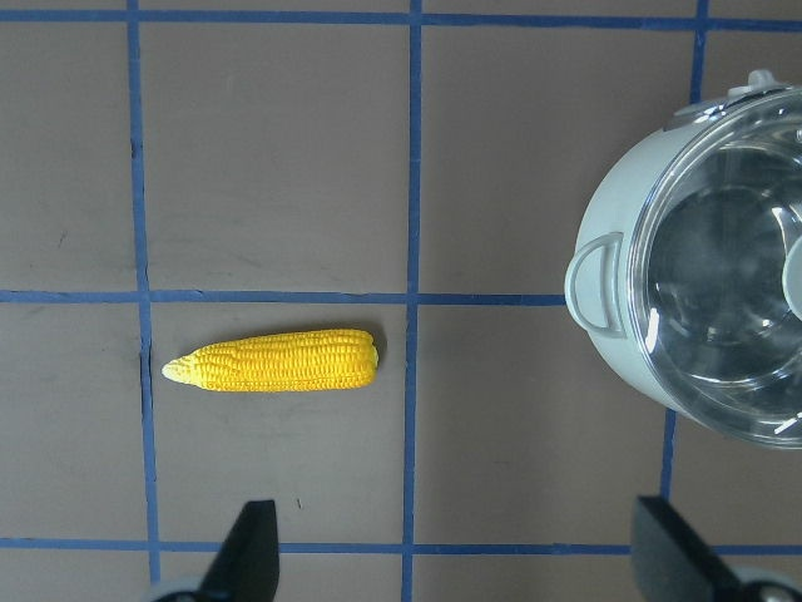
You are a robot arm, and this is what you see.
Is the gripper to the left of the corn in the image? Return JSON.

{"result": false}

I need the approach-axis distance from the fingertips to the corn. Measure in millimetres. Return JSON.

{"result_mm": 319}

